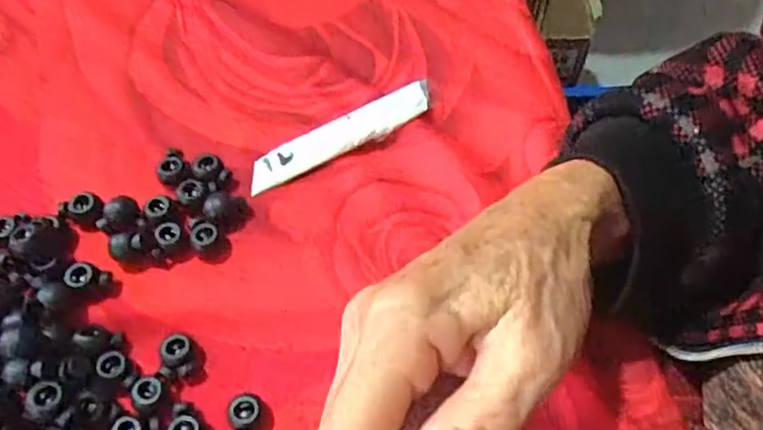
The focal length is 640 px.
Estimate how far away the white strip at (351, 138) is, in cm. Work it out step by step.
Endpoints: (252, 179), (429, 95)
True span ≈ 9.9 cm
Apparent span = √((429 − 252)² + (179 − 95)²) = 196 px
Depth = focal length × true span / apparent span = 640 × 9.9 / 196 = 32.3 cm
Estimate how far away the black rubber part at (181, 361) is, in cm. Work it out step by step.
Endpoints: (179, 333), (179, 382)
True span ≈ 2.1 cm
Apparent span = 382 − 333 = 49 px
Depth = focal length × true span / apparent span = 640 × 2.1 / 49 = 27.4 cm
